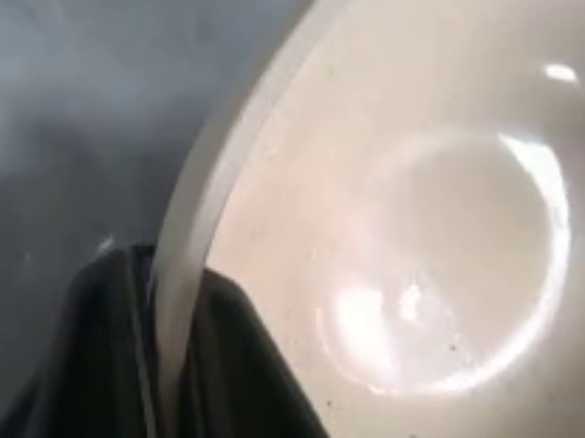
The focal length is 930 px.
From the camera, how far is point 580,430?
7.37 inches

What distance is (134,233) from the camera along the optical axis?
26.99 inches

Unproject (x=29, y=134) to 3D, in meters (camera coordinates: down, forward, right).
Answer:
(-0.062, 0.647, -0.187)

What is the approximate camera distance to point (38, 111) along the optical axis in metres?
0.648

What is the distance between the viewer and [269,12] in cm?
70.4

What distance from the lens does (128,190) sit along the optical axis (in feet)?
2.225

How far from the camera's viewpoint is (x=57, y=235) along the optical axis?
2.176ft

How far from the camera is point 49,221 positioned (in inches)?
25.99

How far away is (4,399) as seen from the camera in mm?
666

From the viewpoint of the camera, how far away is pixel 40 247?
66.0cm
